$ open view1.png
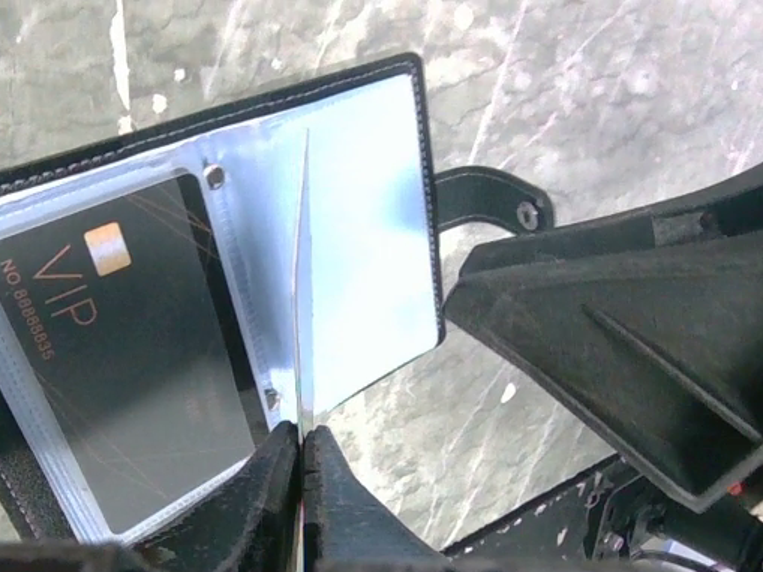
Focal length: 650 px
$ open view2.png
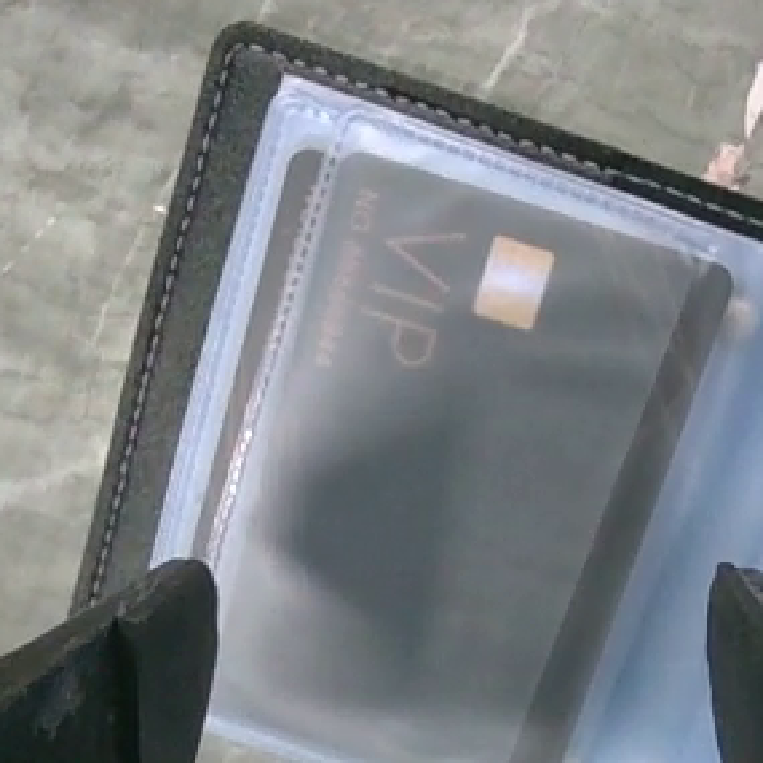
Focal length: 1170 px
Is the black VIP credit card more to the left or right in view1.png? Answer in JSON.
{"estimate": "left"}

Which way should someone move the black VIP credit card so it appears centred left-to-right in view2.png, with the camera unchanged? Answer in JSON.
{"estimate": "left"}

